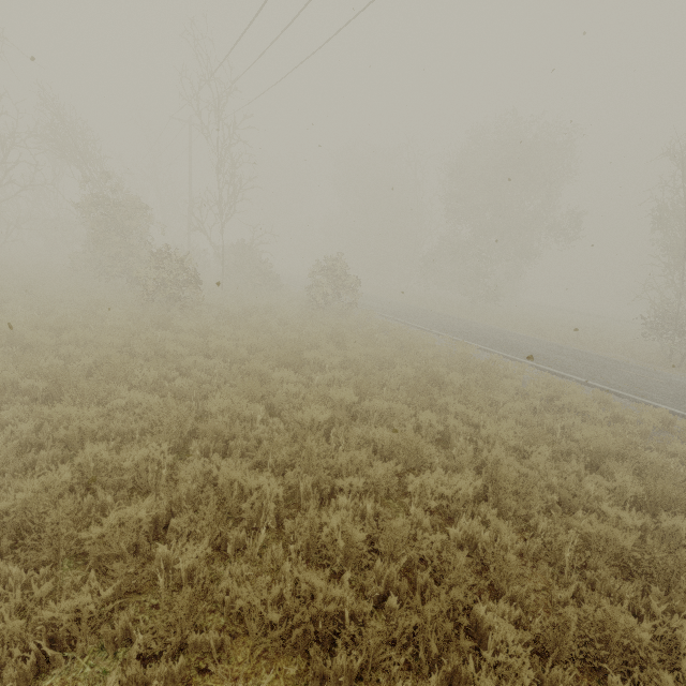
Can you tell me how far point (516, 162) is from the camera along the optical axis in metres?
26.4

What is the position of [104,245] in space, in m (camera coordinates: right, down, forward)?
(-10.76, -4.37, 15.47)

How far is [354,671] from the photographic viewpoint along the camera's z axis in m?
2.77

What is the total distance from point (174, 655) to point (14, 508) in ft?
7.15

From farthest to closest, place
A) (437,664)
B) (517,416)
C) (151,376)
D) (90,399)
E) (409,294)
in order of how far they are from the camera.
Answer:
1. (409,294)
2. (517,416)
3. (151,376)
4. (90,399)
5. (437,664)

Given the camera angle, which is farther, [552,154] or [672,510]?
[552,154]

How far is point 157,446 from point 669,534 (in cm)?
748

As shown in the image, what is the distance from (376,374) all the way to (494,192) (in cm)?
2557

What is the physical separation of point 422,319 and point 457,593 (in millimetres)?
17968

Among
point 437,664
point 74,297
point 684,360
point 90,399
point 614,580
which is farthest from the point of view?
point 684,360

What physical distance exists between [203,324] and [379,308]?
13.5m

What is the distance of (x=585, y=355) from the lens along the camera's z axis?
16.5m

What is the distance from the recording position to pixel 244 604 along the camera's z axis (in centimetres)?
295

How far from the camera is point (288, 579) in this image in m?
3.25

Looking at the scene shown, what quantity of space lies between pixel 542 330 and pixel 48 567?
25297 millimetres

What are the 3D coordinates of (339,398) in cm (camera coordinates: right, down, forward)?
(-8, 116, 722)

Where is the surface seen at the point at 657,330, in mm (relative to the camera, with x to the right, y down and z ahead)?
(17570, -688, 19156)

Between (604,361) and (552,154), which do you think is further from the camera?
(552,154)

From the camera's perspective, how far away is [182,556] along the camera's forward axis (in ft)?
10.8

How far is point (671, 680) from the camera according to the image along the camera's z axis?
8.82 feet

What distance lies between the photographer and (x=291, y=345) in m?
10.5

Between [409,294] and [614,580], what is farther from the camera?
[409,294]
